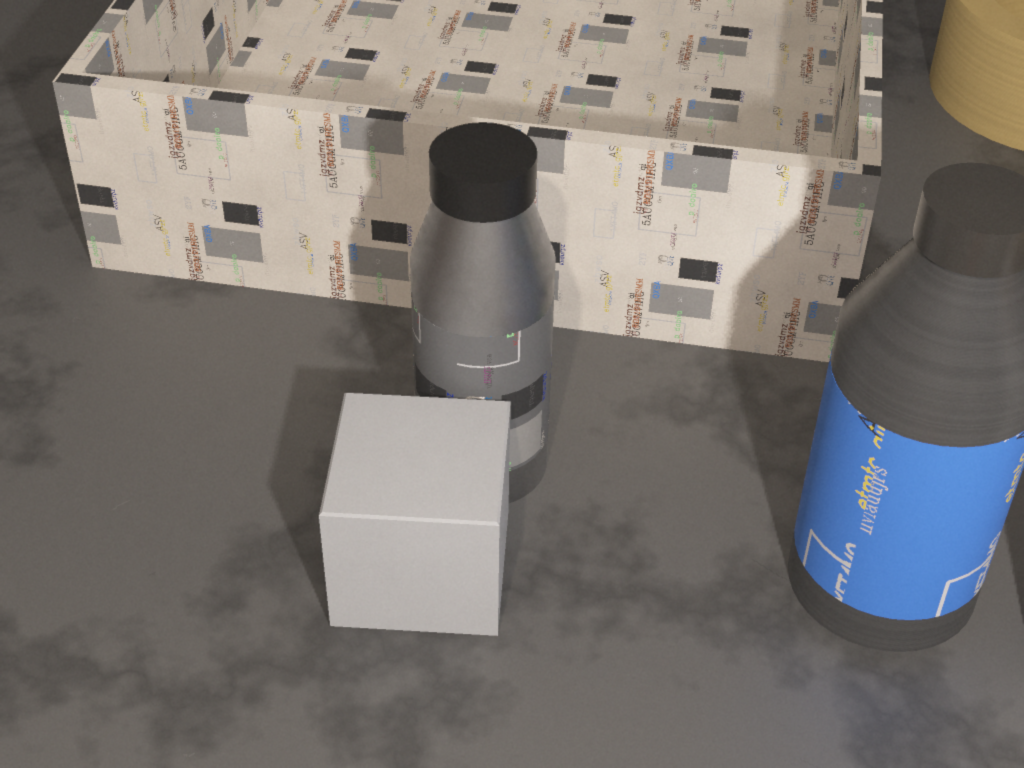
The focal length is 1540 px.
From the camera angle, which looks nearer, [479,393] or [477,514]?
[477,514]

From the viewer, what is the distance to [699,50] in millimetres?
693

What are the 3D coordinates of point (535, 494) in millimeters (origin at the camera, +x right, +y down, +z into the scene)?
(8, 36, 494)

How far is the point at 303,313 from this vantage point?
558mm

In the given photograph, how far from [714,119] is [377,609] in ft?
0.98

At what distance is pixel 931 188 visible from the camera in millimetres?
377

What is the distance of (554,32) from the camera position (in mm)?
703

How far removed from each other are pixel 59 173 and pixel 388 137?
178 mm

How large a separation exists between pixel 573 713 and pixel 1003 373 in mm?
150

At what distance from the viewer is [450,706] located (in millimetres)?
433

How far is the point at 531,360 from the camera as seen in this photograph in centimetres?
45.4

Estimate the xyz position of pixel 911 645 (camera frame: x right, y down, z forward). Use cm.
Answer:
(11.7, 7.6, 44.8)

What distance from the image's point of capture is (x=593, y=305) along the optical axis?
545mm

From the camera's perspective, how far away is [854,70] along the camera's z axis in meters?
0.56

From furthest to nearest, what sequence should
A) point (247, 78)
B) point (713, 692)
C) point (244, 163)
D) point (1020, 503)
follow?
point (247, 78) > point (244, 163) > point (1020, 503) > point (713, 692)

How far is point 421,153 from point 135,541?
6.20 inches

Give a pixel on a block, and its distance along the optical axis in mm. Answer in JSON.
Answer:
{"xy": [417, 514], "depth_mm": 420}

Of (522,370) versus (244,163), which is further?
(244,163)
